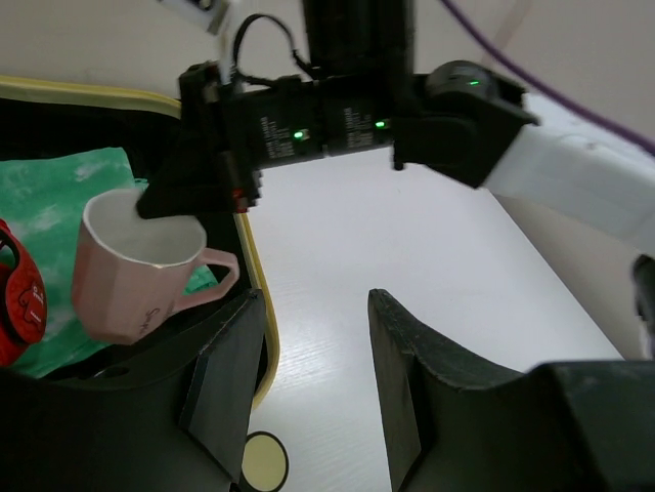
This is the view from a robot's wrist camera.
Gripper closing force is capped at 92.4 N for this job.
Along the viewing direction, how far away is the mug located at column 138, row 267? approx. 0.259 m
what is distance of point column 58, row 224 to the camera approx. 0.387 m
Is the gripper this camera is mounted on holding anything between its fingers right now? No, there is nothing between its two dark fingers.
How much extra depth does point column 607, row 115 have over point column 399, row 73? approx. 0.509 m
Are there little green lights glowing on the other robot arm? Yes, several are lit.
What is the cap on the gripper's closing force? 92.4 N
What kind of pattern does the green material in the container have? Mottled, with pale cloudy patches
